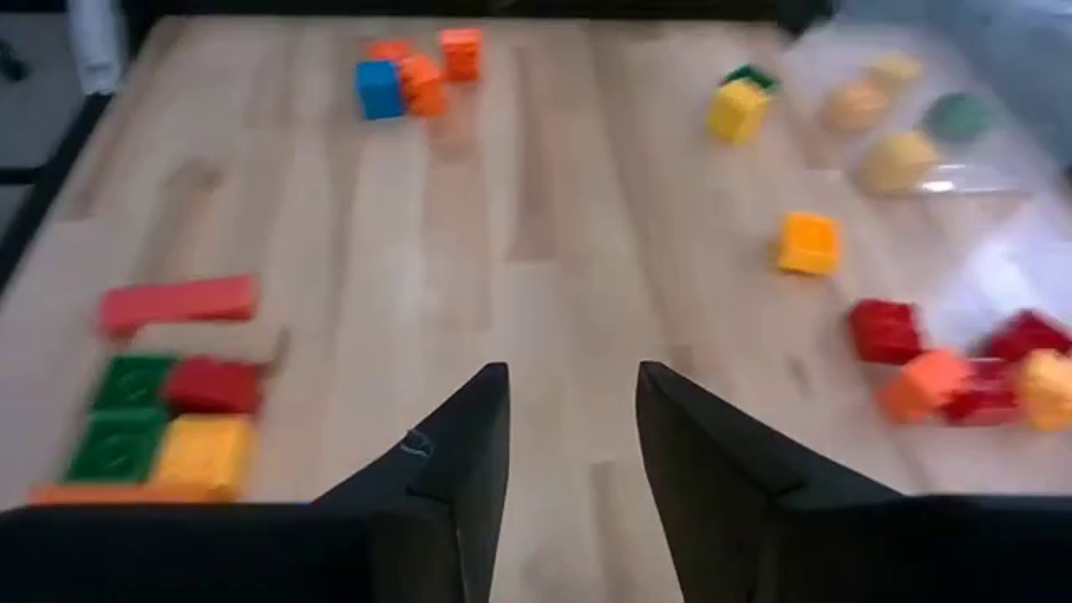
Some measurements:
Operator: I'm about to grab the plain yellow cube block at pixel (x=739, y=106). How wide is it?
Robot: 1.5 in.
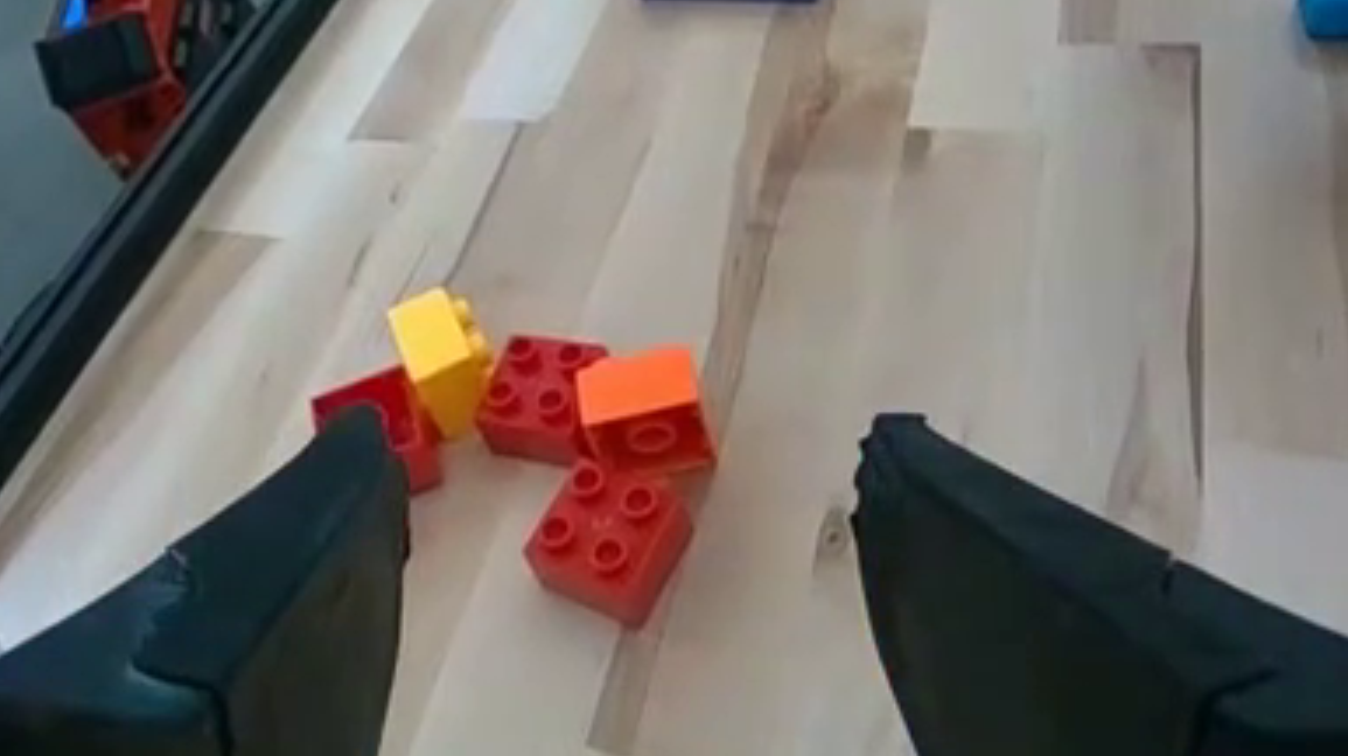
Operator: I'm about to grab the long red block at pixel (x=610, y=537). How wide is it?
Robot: 1.4 in.
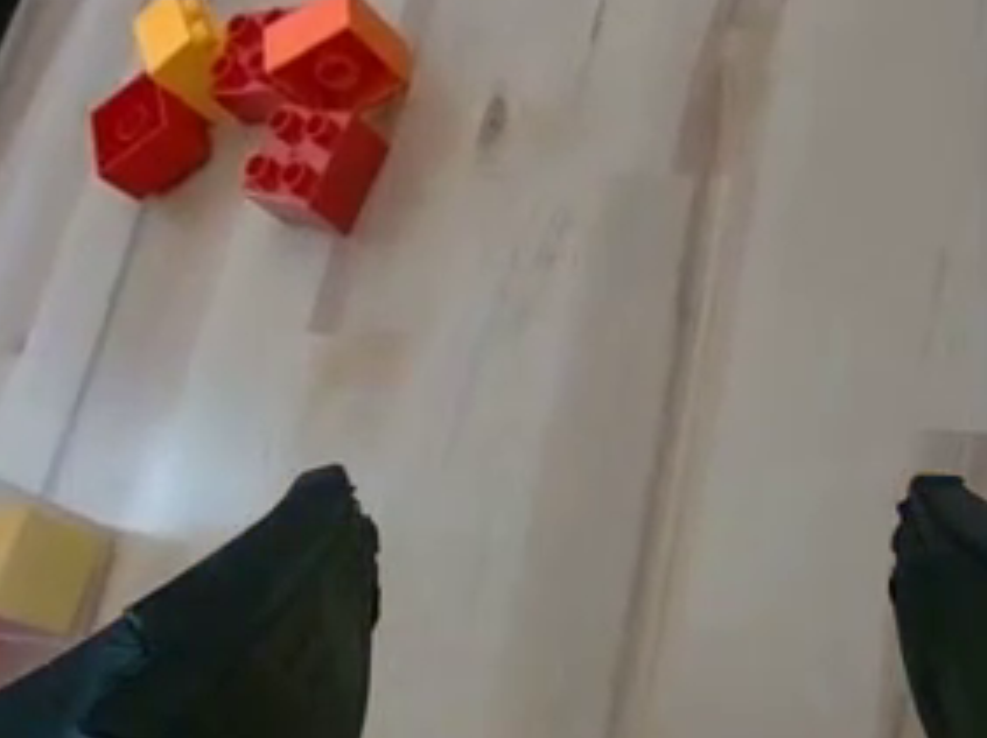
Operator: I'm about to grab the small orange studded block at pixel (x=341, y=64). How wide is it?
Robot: 1.5 in.
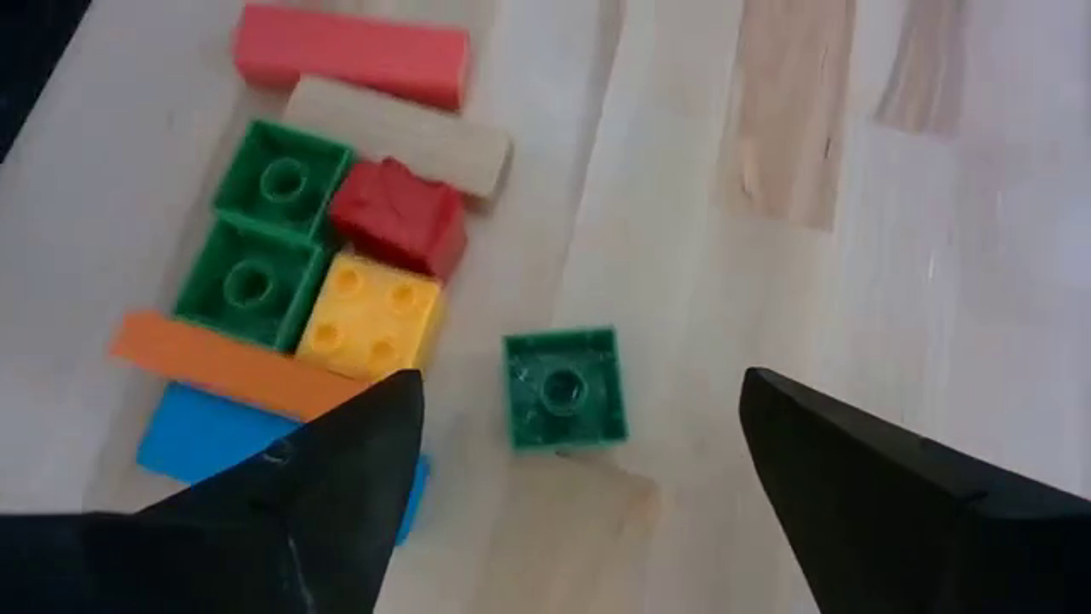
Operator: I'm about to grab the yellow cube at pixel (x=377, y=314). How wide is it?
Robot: 1.3 in.
